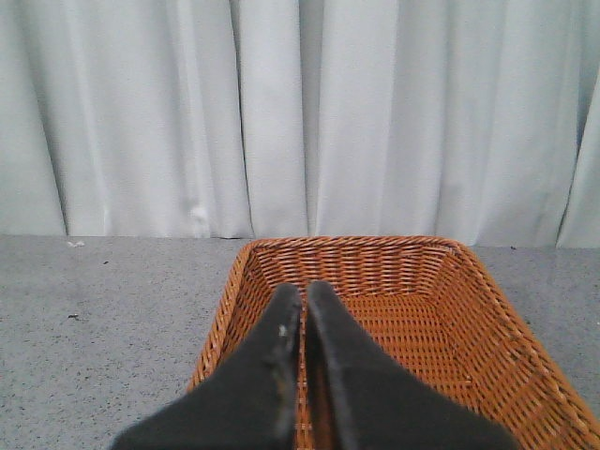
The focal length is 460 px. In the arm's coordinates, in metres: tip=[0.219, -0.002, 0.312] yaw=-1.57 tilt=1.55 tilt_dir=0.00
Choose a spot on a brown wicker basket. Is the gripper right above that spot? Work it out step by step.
Brown wicker basket: pixel (419, 291)
Spot straight below the gripper: below the picture
Offset right in the picture ≈ 0.143 m
Offset up in the picture ≈ 0.338 m
Picture right, in the arm's axes = (cos(yaw), sin(yaw)) = (cos(-1.57), sin(-1.57)) = (0.001, -1.000)
Picture up, in the arm's axes = (-sin(yaw), cos(yaw)) = (1.000, 0.001)
Move = offset right * picture right + offset up * picture up = 0.143 * (0.001, -1.000) + 0.338 * (1.000, 0.001) = (0.338, -0.143) m
Target = tip + move = (0.219, -0.002) + (0.338, -0.143) = (0.557, -0.145) m
Distance to move = sqrt(0.338^2 + (-0.143)^2) = 0.367 m
Lined up (within 0.02 m)? 0.367 >= 0.02, so no
